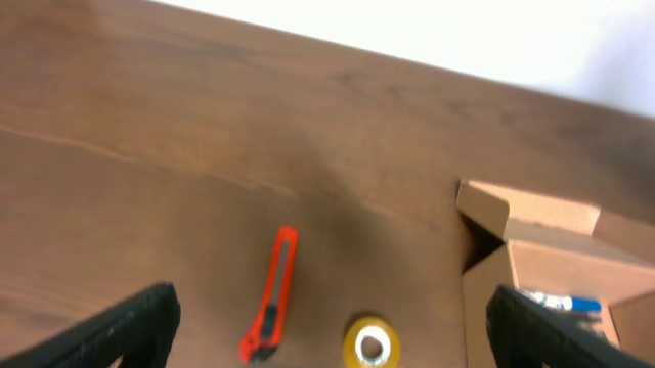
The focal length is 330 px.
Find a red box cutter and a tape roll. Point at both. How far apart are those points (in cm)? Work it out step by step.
Red box cutter: pixel (258, 347), depth ≈ 32.7 cm
Tape roll: pixel (369, 327), depth ≈ 33.8 cm
Gap in the image plane ≈ 11.3 cm
Depth gap = 33.8 - 32.7 = 1.1 cm
Distance = √(gap in the image plane² + depth gap²) = √(11.3² + 1.1²) = 11.4 cm
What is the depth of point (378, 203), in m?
0.44
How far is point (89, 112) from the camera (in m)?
0.46
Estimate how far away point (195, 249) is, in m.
0.38
